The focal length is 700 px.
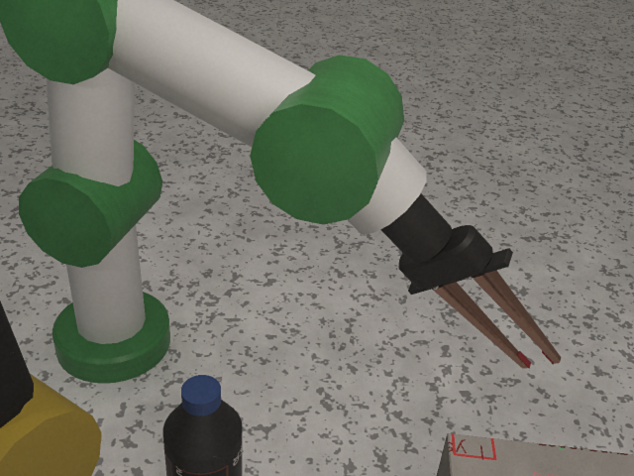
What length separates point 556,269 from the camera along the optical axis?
36.99 inches

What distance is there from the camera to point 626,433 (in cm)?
71.2

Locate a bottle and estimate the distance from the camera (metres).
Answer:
(203, 432), 0.531 metres

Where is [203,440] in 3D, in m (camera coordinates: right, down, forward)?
(-0.086, 0.154, 0.532)

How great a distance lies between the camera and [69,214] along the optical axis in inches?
24.16

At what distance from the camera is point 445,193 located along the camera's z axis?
108.5cm

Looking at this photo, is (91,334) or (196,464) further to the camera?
(91,334)

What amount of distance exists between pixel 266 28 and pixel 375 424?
1.207 m

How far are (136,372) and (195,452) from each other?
0.711 feet

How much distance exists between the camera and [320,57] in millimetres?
1540

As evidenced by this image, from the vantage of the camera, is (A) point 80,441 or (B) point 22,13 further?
(B) point 22,13

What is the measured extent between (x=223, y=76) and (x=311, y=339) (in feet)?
1.246

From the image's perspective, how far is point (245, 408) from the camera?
0.709 meters

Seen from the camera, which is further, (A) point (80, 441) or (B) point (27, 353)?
(B) point (27, 353)

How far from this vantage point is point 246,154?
1.151 m

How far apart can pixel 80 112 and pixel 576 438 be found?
0.560m

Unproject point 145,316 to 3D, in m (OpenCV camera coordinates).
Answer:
(-0.185, 0.085, 0.755)

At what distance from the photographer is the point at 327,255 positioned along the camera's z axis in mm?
933
